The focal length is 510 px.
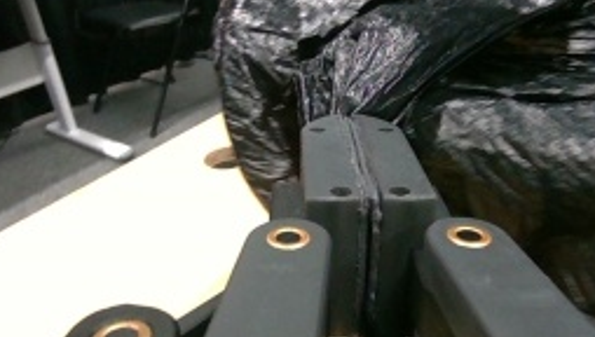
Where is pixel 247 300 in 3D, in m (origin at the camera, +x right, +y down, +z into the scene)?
(-0.006, 0.017, 0.064)

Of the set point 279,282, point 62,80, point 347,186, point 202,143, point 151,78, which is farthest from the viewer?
point 151,78

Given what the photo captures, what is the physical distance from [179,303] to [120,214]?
0.137 metres

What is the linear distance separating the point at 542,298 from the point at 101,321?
5.5 centimetres

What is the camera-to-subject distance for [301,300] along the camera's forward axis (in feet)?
0.211

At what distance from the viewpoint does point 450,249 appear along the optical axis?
7.4 centimetres

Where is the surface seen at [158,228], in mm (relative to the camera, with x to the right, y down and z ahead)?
(-118, 51, 437)

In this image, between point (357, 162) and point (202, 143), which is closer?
point (357, 162)

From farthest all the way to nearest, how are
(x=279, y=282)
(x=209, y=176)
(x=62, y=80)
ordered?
(x=62, y=80), (x=209, y=176), (x=279, y=282)

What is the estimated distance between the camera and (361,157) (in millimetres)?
100

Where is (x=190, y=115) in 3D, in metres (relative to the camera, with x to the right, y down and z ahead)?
(-0.456, -0.226, 2.213)

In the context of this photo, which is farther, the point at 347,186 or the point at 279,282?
the point at 347,186

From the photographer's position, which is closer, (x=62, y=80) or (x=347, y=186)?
(x=347, y=186)

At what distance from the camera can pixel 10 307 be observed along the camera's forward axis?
366 millimetres

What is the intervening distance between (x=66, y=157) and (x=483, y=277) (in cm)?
208.5

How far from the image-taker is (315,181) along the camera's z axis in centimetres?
9.1

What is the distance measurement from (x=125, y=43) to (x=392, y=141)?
7.990 ft

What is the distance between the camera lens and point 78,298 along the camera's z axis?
0.370 metres

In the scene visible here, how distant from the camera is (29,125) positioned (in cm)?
221.2

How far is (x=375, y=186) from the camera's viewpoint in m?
0.090

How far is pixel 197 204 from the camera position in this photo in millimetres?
466
